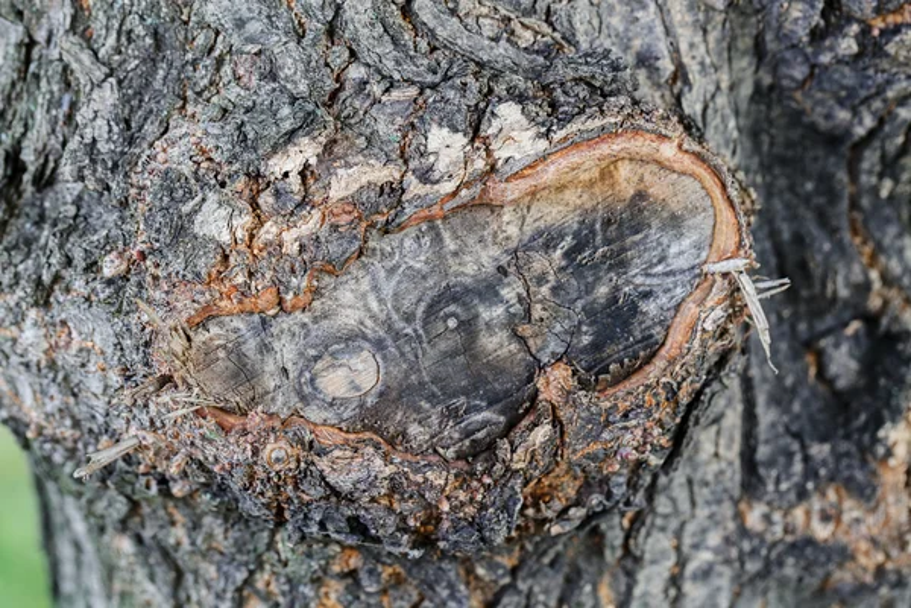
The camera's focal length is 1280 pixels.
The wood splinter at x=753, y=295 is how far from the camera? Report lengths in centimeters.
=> 31.8 centimeters
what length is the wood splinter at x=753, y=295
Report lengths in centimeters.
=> 3.0 centimeters
